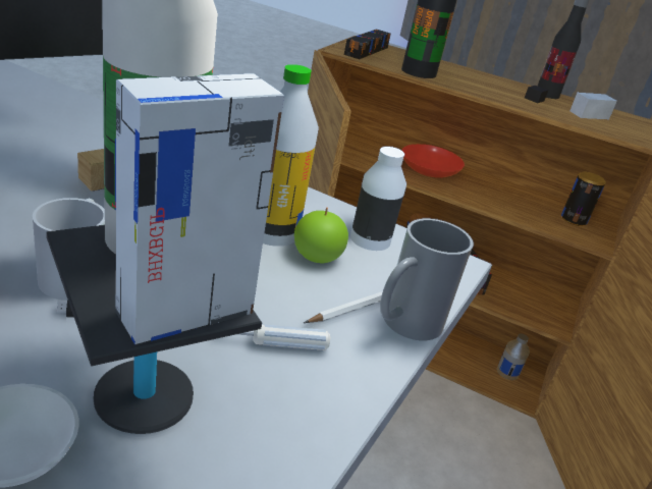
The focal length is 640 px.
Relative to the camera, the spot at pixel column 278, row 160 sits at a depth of 73.3 cm.
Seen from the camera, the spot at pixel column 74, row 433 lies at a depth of 47.2 cm.
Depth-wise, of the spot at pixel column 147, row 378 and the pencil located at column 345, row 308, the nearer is the spot at pixel column 147, row 378.
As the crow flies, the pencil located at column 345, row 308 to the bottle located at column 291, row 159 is 18.3 cm.
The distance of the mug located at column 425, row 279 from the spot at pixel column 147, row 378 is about 28.7 cm.
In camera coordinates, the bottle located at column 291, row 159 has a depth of 73.3 cm.
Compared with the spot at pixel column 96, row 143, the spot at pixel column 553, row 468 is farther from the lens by 68.8 cm.
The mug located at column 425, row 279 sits 64.6 cm from the camera.
